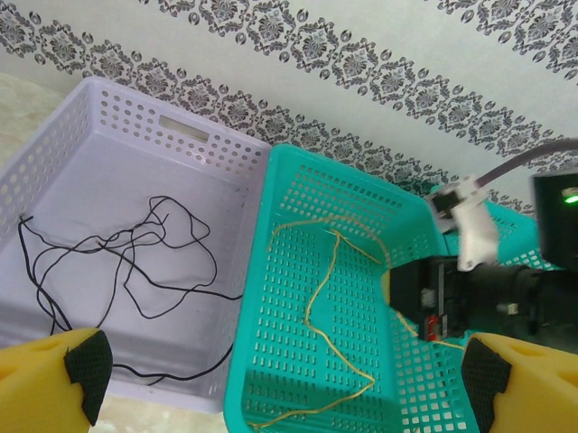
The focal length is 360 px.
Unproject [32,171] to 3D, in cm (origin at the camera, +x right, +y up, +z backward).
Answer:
(-26.0, 5.0, -36.6)

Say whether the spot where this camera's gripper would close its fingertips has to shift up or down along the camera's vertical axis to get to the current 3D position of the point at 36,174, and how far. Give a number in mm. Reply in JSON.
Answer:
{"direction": "up", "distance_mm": 82}

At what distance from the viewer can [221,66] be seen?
18.66 inches

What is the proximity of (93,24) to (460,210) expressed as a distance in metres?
0.469

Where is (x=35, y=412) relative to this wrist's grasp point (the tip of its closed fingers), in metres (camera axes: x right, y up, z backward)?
(-0.049, -0.004, 0.025)

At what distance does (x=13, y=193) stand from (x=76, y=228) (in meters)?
0.074

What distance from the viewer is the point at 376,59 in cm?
46.2

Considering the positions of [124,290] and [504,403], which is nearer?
[504,403]

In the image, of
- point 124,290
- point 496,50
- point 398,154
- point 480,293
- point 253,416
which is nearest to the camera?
point 480,293

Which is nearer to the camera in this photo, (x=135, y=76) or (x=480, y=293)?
(x=480, y=293)

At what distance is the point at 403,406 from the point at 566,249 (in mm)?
283

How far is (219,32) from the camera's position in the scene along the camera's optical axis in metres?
0.439

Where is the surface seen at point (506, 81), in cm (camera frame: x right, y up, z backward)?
(30.4, 18.8, -47.8)

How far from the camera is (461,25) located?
1.395 ft

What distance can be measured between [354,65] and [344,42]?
0.034m

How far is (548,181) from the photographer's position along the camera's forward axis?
0.723 feet

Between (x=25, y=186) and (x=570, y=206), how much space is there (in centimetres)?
46.1

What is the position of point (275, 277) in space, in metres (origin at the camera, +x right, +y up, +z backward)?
(-0.009, -0.076, -0.465)

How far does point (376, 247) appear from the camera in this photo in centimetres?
56.4

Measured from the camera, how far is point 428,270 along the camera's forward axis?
0.308m

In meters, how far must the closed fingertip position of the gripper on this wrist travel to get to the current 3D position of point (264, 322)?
0.341

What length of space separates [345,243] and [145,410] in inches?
13.70

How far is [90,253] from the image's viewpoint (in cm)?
38.9

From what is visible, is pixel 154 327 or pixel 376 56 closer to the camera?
pixel 154 327

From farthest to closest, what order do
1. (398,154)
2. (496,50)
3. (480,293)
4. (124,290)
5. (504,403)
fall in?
(398,154), (496,50), (124,290), (480,293), (504,403)

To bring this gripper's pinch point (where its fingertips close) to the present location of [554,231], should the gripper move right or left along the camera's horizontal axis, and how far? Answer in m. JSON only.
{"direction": "right", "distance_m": 0.170}

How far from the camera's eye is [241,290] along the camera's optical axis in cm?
35.4
